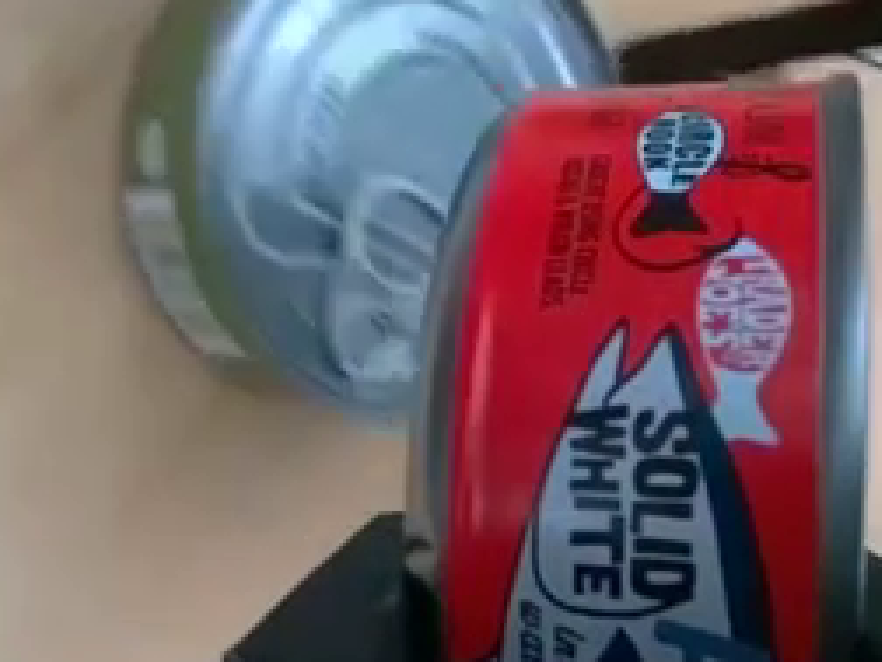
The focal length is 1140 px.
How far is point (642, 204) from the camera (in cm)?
9.2
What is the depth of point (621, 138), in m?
0.097
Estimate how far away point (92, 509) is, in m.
0.185
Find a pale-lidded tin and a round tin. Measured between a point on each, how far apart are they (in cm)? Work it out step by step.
Pale-lidded tin: at (330, 71), depth ≈ 16.9 cm
Round tin: at (635, 488), depth ≈ 8.3 cm
Difference in the image plane ≈ 6.3 cm
Depth difference = 16.9 − 8.3 = 8.6 cm
Distance = √(difference in the image plane² + depth difference²) = √(6.3² + 8.6²) = 10.7 cm
